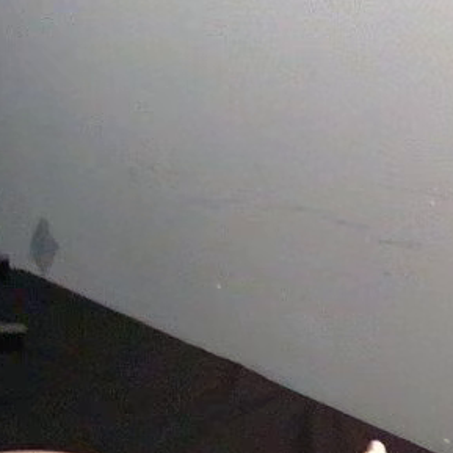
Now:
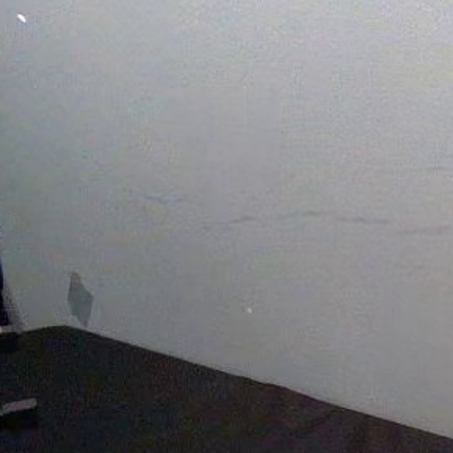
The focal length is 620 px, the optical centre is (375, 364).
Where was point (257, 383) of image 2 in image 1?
[214, 355]
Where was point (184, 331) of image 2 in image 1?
[148, 295]
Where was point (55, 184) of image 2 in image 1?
[43, 131]
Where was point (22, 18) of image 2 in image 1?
out of view
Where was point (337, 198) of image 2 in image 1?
[325, 199]
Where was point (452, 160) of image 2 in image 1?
[434, 187]
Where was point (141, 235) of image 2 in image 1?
[124, 197]
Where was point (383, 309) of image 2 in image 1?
[347, 306]
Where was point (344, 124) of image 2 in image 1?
[343, 136]
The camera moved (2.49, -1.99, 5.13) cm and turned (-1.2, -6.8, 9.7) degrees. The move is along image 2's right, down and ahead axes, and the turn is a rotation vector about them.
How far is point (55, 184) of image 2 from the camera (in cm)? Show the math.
Same point in image 1: (43, 131)
Lens distortion: too large to triangulate
Depth by eye: about 74.3 cm
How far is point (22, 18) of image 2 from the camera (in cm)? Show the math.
Same point in image 1: out of view, so can't triangulate
Depth by eye: about 65.6 cm
